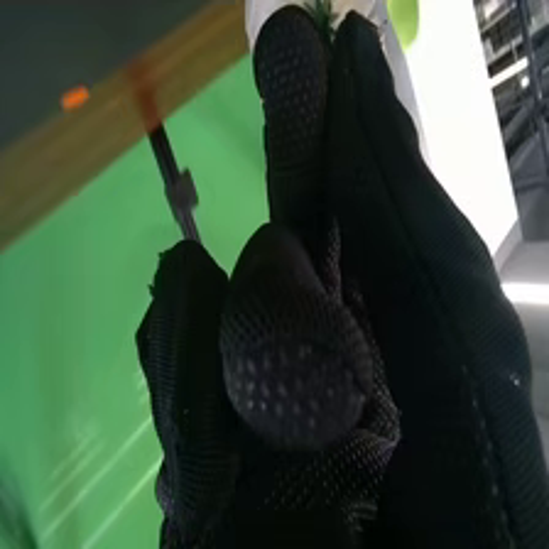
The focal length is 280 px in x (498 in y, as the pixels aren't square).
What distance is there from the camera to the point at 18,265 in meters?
0.969

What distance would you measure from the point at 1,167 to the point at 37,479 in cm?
110.7

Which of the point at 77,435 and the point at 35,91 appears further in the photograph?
the point at 77,435

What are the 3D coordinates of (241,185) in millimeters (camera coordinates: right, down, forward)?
(-162, -223, 1258)

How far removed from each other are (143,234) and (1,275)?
0.454m

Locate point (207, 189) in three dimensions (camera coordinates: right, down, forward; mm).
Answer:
(-301, -199, 1190)

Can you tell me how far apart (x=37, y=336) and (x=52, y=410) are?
0.160 metres

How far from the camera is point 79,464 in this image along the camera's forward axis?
40.69 inches

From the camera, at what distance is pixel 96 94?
22.7 cm

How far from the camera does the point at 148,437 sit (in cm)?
111.8

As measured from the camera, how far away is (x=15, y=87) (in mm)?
172

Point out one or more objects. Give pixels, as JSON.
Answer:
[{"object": "white flower", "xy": [263, 13]}]

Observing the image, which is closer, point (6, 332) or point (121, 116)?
point (121, 116)

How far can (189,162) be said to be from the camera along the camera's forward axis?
1162 mm

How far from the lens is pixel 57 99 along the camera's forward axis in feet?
0.657

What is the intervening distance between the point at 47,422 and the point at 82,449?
126 millimetres

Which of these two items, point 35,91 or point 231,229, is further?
point 231,229

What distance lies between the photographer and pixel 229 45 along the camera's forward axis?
32.3 cm
